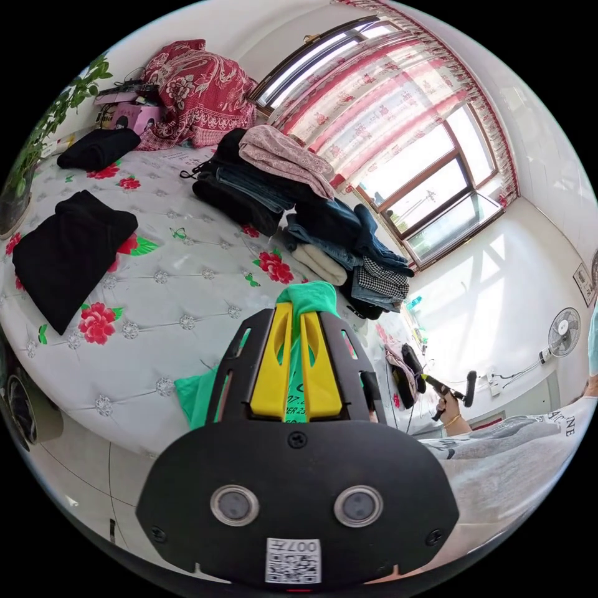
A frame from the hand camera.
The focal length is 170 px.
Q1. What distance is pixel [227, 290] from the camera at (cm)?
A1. 44.3

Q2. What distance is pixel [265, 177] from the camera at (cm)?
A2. 51.0

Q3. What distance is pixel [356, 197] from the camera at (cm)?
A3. 169.0

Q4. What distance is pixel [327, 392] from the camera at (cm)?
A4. 6.7

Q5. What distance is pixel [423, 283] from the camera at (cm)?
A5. 212.7

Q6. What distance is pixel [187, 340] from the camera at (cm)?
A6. 31.2

